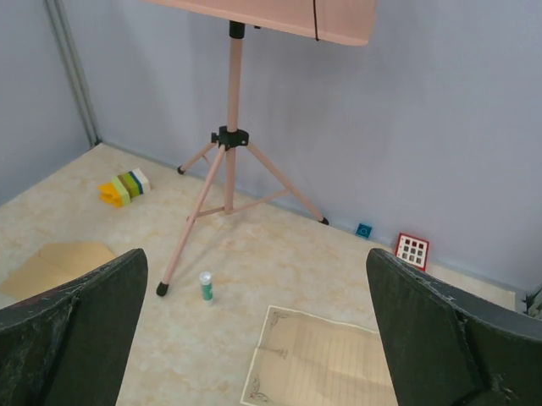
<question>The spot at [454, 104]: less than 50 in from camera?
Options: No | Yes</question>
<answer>Yes</answer>
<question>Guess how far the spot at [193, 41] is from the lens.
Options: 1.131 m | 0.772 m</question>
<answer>0.772 m</answer>
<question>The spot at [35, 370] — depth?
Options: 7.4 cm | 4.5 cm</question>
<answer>7.4 cm</answer>
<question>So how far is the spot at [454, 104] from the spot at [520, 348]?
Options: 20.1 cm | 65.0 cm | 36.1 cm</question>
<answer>65.0 cm</answer>
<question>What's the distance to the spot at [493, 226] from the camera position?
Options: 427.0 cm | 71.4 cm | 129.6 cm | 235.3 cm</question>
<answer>71.4 cm</answer>
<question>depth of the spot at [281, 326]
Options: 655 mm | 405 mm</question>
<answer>655 mm</answer>
